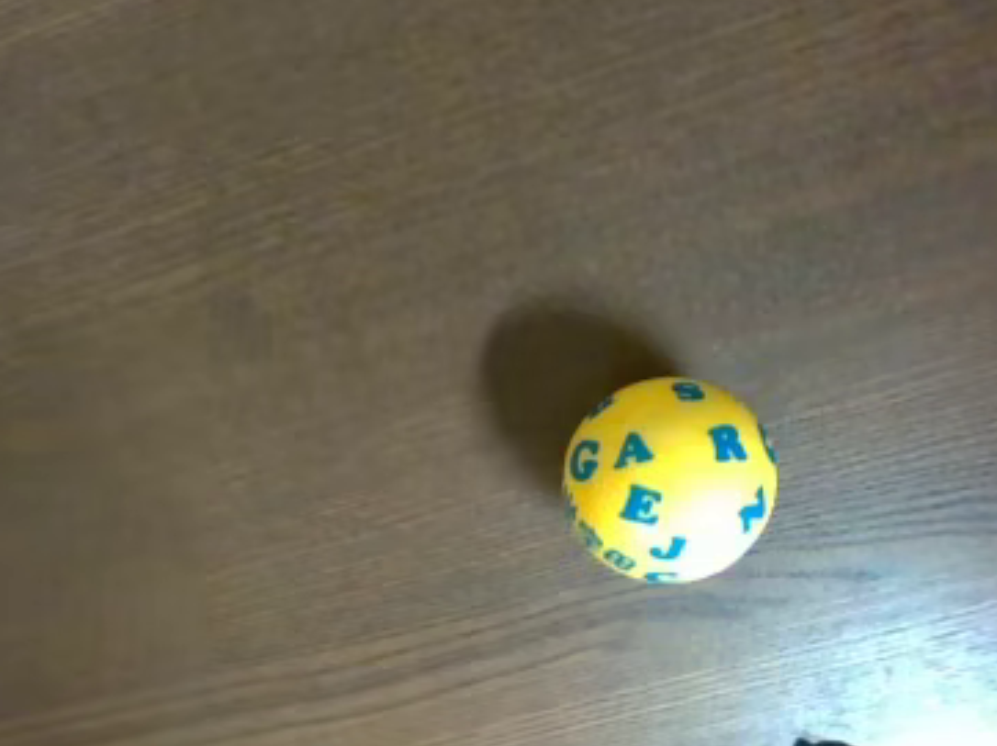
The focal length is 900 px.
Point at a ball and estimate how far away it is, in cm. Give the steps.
Position in the image: (673, 474)
Edges: (565, 480), (775, 480)
Size in pixels = 775 − 565 = 210 px
Real size ≈ 6.2 cm
Distance = focal length × real size / size in pixels = 900 × 6.2 / 210 = 26.6 cm
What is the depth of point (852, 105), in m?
0.301
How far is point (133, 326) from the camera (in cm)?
33.0
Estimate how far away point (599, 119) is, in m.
0.308
